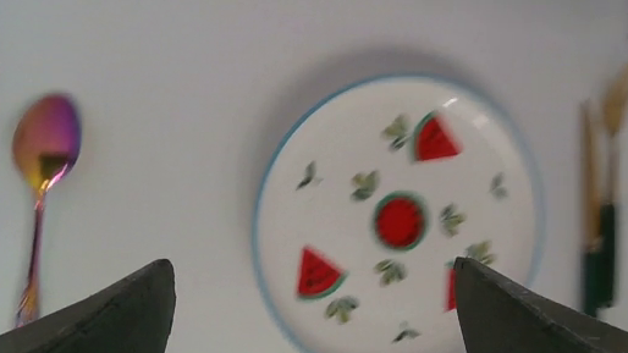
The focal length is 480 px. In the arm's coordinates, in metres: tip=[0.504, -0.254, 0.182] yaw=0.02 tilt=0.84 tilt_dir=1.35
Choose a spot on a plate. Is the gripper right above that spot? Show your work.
Plate: at (405, 174)
Spot straight below the gripper: (251, 224)
Gap right in the picture ≈ 0.104 m
Gap up in the picture ≈ 0.032 m
Picture right, in the arm's axes = (cos(yaw), sin(yaw)) = (cos(0.02), sin(0.02)) = (1.000, 0.020)
Picture up, in the arm's axes = (-sin(yaw), cos(yaw)) = (-0.020, 1.000)
Move = gap right * picture right + gap up * picture up = 0.104 * (1.000, 0.020) + 0.032 * (-0.020, 1.000) = (0.103, 0.034) m
New position = tip + move = (0.504, -0.254) + (0.103, 0.034) = (0.607, -0.220) m
Length of the move = sqrt(0.103^2 + 0.034^2) = 0.108 m
Lined up (within 0.02 m)? 0.108 >= 0.02, so no
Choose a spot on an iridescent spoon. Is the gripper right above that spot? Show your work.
Iridescent spoon: at (45, 142)
Spot straight below the gripper: (251, 224)
Gap right in the picture ≈ -0.115 m
Gap up in the picture ≈ 0.049 m
Picture right, in the arm's axes = (cos(yaw), sin(yaw)) = (cos(0.02), sin(0.02)) = (1.000, 0.020)
Picture up, in the arm's axes = (-sin(yaw), cos(yaw)) = (-0.020, 1.000)
Move = gap right * picture right + gap up * picture up = -0.115 * (1.000, 0.020) + 0.049 * (-0.020, 1.000) = (-0.116, 0.047) m
New position = tip + move = (0.504, -0.254) + (-0.116, 0.047) = (0.388, -0.207) m
Length of the move = sqrt((-0.116)^2 + 0.047^2) = 0.125 m
Lined up (within 0.02 m)? 0.125 >= 0.02, so no
